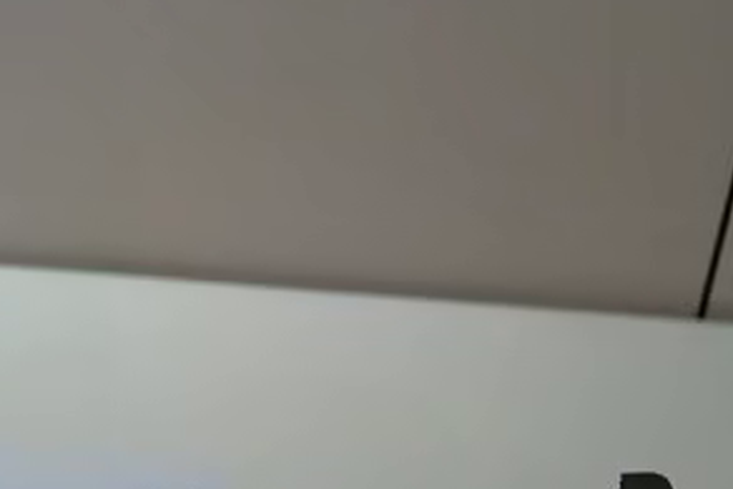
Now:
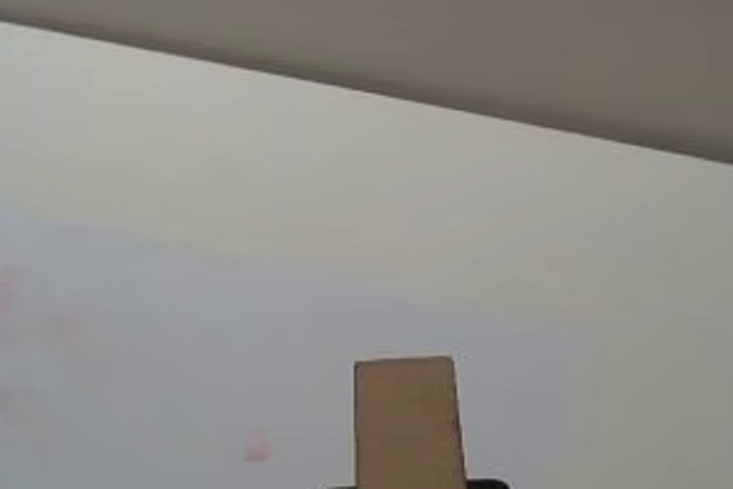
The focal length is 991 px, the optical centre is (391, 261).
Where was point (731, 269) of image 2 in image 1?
[366, 386]
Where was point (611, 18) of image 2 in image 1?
[250, 182]
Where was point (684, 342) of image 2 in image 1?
[323, 455]
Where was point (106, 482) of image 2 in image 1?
out of view
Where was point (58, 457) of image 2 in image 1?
out of view
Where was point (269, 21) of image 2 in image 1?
out of view
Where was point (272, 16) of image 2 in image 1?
out of view
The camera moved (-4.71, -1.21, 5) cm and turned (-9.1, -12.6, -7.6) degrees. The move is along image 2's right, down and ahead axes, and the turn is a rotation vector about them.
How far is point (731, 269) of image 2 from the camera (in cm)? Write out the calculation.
Match in image 1: (366, 386)
Lens distortion: small
Without the rotation = (366, 386) rotated by (9.1, 12.6, 7.6) degrees = (579, 239)
Disparity in x = 579 - 731 = -152 px
Pixels from centre = 579 - 391 = 188 px
Depth = (focal length * move right - pixels from centre * move ahead) / disparity = (991 * (-4.71) - 188 * 5) / (-152) = (-4667.61 - 940) / (-152) = -5607.61 / (-152) = 36.9 cm
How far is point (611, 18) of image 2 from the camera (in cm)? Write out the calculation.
Match in image 1: (250, 182)
Lens distortion: small
Without the rotation = (250, 182) rotated by (9.1, 12.6, 7.6) degrees = (491, 17)
Disparity in x = 491 - 611 = -120 px
Pixels from centre = 491 - 391 = 100 px
Depth = (focal length * move right - pixels from centre * move ahead) / disparity = (991 * (-4.71) - 100 * 5) / (-120) = (-4667.61 - 500) / (-120) = -5167.61 / (-120) = 43.1 cm
